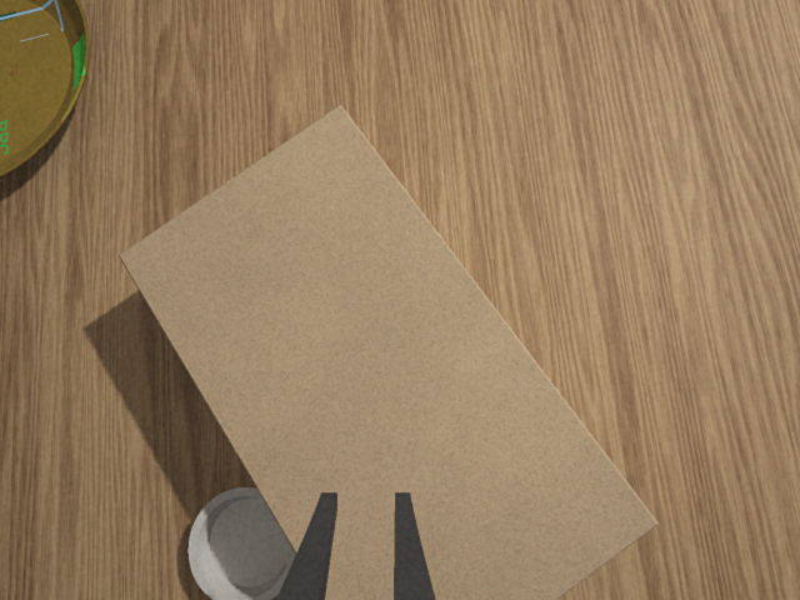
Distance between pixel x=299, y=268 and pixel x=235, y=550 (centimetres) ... 13.5
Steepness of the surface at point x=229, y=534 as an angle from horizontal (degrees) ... 0
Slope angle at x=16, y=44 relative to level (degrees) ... 0
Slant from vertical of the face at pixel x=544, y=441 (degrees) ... 90
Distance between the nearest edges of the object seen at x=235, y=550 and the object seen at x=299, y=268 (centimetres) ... 0.5
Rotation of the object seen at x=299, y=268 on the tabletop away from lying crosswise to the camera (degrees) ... 55
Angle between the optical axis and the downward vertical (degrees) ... 12
